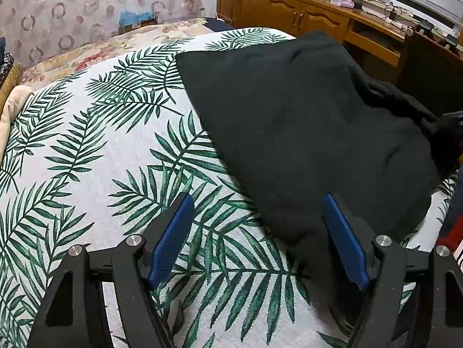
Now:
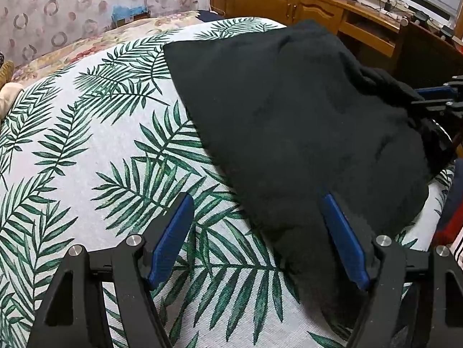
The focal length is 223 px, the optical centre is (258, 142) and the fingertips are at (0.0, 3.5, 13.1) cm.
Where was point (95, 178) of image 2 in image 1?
[111, 185]
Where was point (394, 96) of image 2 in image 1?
[401, 108]
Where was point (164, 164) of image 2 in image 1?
[181, 173]
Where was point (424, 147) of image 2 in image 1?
[432, 156]
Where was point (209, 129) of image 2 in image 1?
[220, 139]
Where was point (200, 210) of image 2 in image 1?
[216, 218]
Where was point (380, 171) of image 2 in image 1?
[387, 179]
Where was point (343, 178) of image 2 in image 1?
[349, 185]
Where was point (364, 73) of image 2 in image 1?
[372, 86]
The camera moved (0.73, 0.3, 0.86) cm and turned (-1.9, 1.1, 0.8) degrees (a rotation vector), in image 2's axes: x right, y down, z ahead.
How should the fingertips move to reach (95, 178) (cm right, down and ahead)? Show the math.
Match in image 1: (111, 185)
Lens distortion: too large to triangulate
Depth by eye ≈ 13.7 cm
Right of the camera ≈ -12.6 cm
Down from the camera ≈ 2.8 cm
Offset = (right, down, depth) - fingertips = (-12.6, 2.8, 13.7) - (0.0, 3.5, 13.1) = (-12.6, -0.7, 0.6) cm
Between the fingers? no
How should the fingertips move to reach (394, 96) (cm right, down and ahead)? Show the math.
Match in image 1: (401, 108)
Lens distortion: too large to triangulate
Depth by eye ≈ 19.8 cm
Right of the camera ≈ 14.3 cm
Down from the camera ≈ -4.8 cm
Offset = (right, down, depth) - fingertips = (14.3, -4.8, 19.8) - (0.0, 3.5, 13.1) = (14.3, -8.3, 6.7) cm
Between the fingers? no
